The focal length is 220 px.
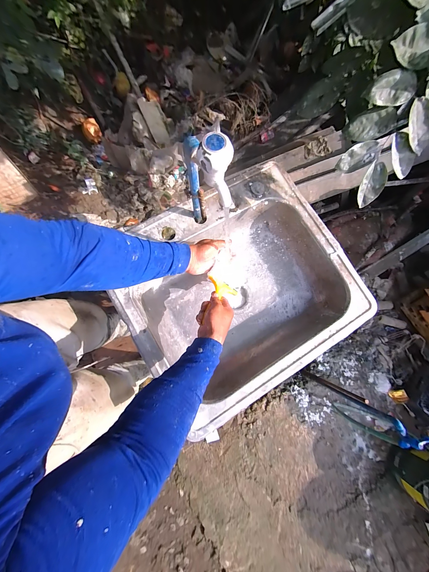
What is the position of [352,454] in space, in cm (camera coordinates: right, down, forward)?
(81.7, 100.0, 127.7)

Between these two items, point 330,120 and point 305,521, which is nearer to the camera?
point 305,521

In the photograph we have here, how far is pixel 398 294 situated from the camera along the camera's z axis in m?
1.559

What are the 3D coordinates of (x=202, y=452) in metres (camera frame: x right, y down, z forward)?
(-0.069, 0.980, 1.264)

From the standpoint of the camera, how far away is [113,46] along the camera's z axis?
170.1 cm

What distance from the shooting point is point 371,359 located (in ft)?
4.659

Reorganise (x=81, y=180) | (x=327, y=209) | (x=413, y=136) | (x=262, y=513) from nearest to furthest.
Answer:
(x=413, y=136), (x=262, y=513), (x=81, y=180), (x=327, y=209)

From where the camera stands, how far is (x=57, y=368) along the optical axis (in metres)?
0.368

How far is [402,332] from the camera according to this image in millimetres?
1487

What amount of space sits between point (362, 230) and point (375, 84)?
1568 millimetres

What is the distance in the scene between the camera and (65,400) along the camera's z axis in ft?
1.170

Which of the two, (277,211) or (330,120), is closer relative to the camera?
(277,211)

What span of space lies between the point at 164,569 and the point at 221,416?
1423 mm

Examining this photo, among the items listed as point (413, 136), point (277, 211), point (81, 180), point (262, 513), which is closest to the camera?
point (413, 136)

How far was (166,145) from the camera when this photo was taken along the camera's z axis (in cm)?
176.4

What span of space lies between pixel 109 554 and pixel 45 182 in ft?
6.525

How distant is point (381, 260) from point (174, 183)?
1745 millimetres

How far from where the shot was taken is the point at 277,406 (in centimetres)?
133.6

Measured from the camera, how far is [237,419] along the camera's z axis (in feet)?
4.245

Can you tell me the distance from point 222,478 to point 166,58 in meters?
3.346

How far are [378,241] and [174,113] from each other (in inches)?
80.02

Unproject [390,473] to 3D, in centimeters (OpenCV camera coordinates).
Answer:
(100.9, 107.3, 122.9)
